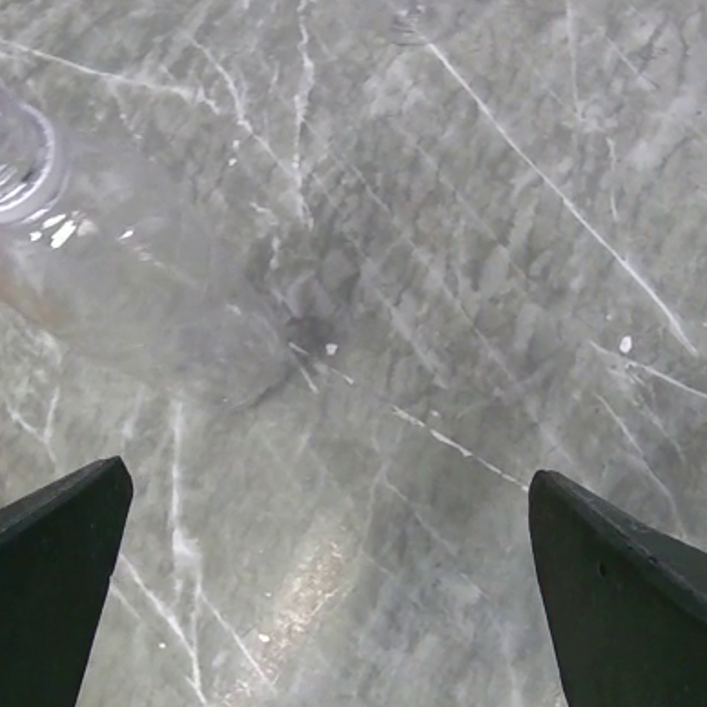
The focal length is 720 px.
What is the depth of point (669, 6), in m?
0.374
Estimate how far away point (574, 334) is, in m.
0.344
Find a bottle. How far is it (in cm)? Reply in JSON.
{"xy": [95, 248], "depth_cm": 19.7}
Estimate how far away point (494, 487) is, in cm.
33.5
